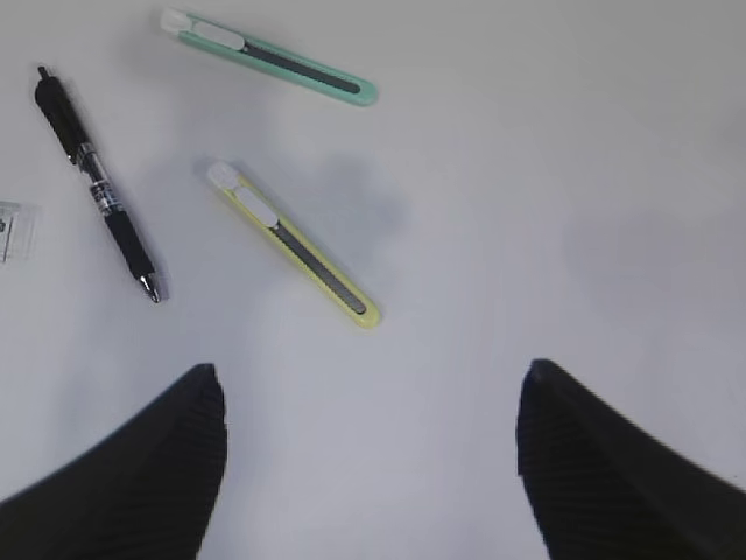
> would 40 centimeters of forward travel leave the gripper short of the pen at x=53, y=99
no
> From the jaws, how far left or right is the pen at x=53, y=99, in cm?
Maybe 16.9 centimeters to the left.
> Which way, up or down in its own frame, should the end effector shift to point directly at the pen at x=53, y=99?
The gripper should go up.
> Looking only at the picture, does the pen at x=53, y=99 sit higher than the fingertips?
Yes.
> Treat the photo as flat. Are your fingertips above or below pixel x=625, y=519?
The fingertips appear above pixel x=625, y=519 in the photo.
